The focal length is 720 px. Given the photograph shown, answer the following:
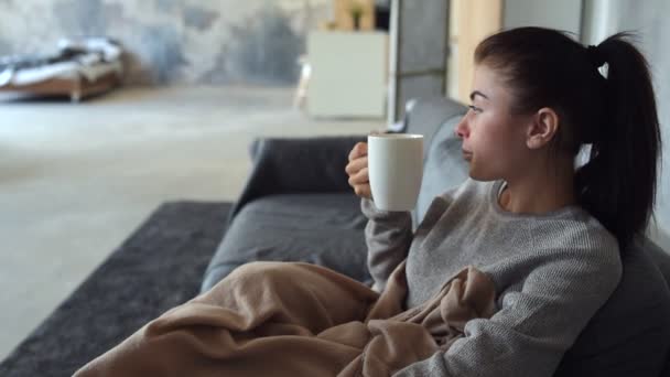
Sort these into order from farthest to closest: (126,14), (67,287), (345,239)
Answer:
1. (126,14)
2. (67,287)
3. (345,239)

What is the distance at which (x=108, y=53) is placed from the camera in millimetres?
9242

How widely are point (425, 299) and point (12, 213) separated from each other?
2.97 metres

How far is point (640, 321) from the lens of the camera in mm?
979

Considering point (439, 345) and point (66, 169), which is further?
point (66, 169)

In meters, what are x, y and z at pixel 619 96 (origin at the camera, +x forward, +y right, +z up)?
(1.04, 0.41, 0.13)

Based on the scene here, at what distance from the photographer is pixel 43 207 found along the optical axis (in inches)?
147

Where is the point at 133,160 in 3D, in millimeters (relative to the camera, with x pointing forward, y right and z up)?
(4910, -1363, 190)

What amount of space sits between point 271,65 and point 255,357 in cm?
880

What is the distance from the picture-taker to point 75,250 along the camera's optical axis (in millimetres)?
3059

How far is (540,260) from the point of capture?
103 cm

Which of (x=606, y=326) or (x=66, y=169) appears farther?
(x=66, y=169)

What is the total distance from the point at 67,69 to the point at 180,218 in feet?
16.8

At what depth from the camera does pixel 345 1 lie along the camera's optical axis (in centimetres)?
745

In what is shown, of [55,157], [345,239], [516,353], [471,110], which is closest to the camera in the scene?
[516,353]

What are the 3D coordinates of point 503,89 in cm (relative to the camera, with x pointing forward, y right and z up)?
(108, 25, 15)

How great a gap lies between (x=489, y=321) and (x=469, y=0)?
348 centimetres

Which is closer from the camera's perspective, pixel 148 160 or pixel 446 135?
pixel 446 135

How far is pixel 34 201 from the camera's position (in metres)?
3.85

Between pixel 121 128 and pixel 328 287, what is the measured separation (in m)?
5.29

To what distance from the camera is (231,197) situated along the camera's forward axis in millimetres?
3975

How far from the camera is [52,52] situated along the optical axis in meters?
9.55

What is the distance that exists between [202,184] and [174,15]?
19.6ft
